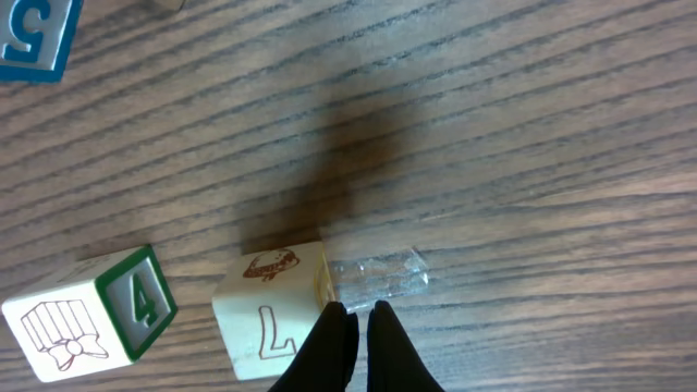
Q1. How far away does the spot at pixel (166,341) sit from the point where this was shot? Reply in plain English.
A1. The distance between the lens and the spot at pixel (166,341) is 138 millimeters.

Q2. So how far away from us is the spot at pixel (75,310) in this picture? Reply in plain English.
A2. From the viewpoint of this photo, the spot at pixel (75,310) is 102 millimeters away.

Q3. I'd like the distance from the camera to the spot at pixel (296,175). Reply in plain English.
A3. The distance from the camera to the spot at pixel (296,175) is 120 millimeters.

Q4. How far from the camera would you say the spot at pixel (389,246) is? Reply in plain English.
A4. The spot at pixel (389,246) sits 125 millimeters from the camera.

Q5. Camera distance of the spot at pixel (606,137)? Reply in plain English.
A5. The spot at pixel (606,137) lies at roughly 114 millimeters from the camera.

Q6. What is the true 3D distance from the spot at pixel (296,175) to the spot at pixel (539,155)? Reply in plain English.
A6. Measured point to point, the spot at pixel (296,175) and the spot at pixel (539,155) are 81 millimeters apart.

Q7. How far would I have to move to get from the spot at pixel (75,310) to the spot at pixel (389,246) in a straight line? Reply in plain English.
A7. Going straight from the spot at pixel (75,310) to the spot at pixel (389,246) covers 98 millimeters.

